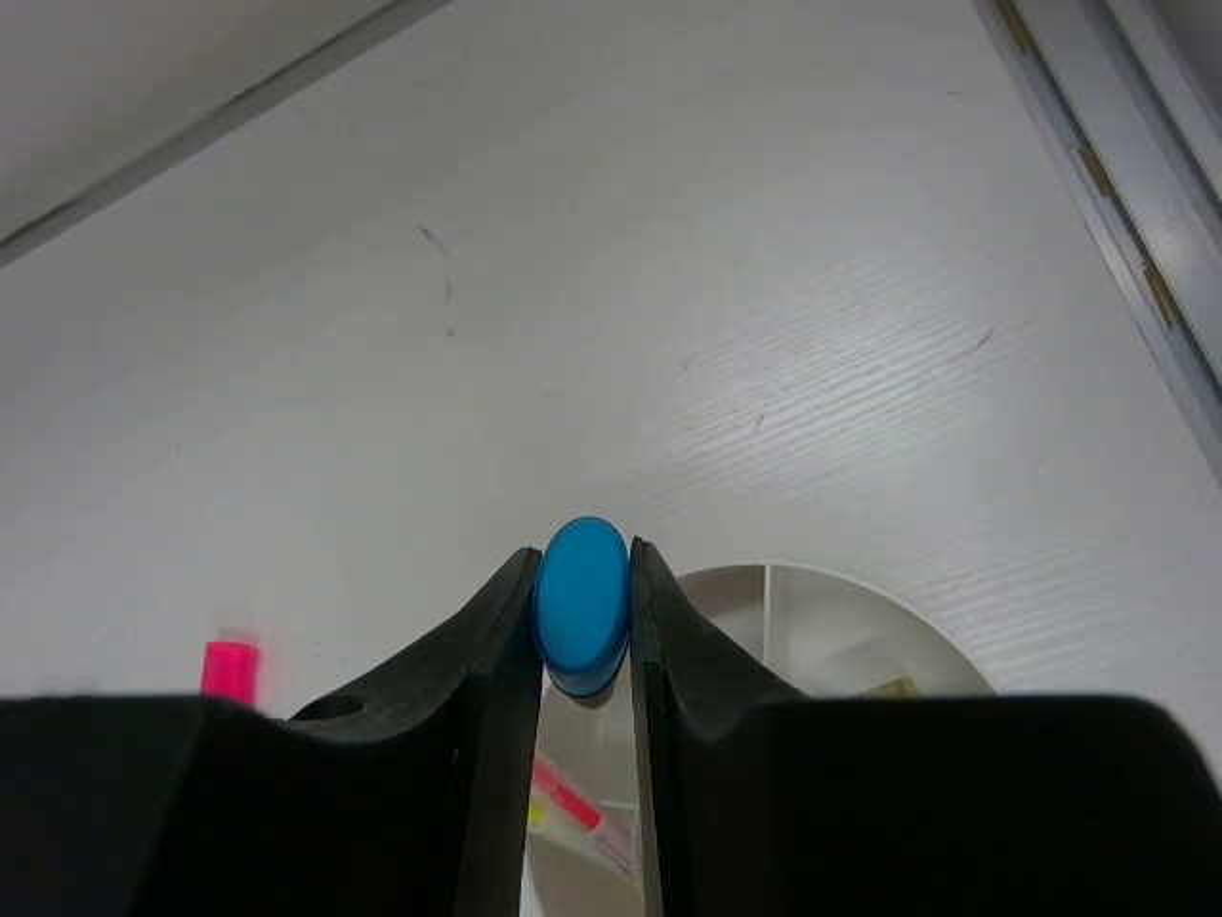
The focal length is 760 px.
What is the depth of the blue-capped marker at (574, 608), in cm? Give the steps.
Actual span ≈ 1.4 cm
Edges: (531, 608), (629, 608)
Apparent span = 629 - 531 = 98 px
Distance = focal length · actual span / apparent span = 760 · 1.4 / 98 = 10.9 cm
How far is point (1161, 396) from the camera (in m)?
0.274
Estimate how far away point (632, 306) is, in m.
0.338
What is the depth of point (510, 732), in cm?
6.1
